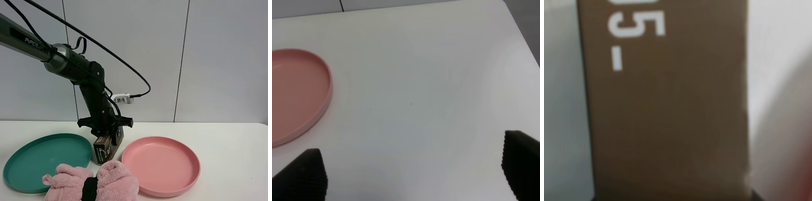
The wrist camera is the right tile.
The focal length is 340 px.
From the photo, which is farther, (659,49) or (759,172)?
(759,172)

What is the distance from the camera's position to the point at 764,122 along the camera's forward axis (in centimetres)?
16.1

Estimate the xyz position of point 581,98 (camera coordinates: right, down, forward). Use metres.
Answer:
(-0.039, -0.001, 0.140)

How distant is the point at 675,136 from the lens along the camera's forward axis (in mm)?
71

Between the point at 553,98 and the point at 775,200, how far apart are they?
11.1 cm

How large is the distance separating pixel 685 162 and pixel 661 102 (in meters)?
0.013

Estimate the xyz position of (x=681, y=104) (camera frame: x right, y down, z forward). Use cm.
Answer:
(0.1, 0.1, 7.0)

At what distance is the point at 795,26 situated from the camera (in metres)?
0.158

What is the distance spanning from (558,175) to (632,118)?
0.288 feet

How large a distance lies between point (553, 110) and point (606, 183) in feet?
0.252

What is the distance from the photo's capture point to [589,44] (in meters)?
0.067

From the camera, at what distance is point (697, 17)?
67 millimetres

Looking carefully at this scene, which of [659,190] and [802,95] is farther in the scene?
[802,95]

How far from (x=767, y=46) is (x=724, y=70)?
0.309 feet

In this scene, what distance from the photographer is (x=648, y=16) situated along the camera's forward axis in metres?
0.067

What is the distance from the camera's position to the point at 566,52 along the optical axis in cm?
13.6

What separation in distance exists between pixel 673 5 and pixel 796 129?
11.7cm

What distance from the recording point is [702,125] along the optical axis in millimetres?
70

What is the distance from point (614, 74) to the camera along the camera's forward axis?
68 mm

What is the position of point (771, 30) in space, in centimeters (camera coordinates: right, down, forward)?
(4.1, -3.1, 15.5)

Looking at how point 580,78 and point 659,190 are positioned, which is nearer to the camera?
point 659,190
